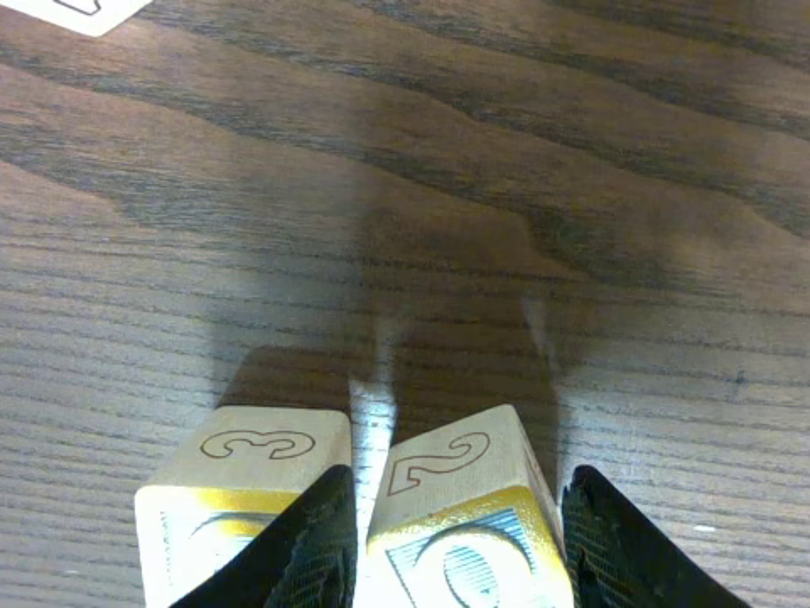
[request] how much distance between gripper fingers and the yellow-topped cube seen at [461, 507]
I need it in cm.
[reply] 0.9 centimeters.
